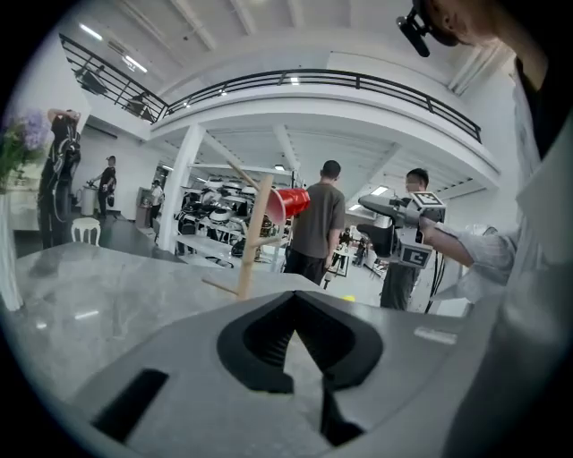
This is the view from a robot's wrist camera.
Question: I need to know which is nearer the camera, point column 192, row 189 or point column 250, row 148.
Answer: Point column 192, row 189

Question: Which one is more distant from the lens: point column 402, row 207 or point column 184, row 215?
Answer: Point column 184, row 215

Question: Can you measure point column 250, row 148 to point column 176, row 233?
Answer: 2.65 m

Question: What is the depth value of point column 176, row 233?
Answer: 2.05 m

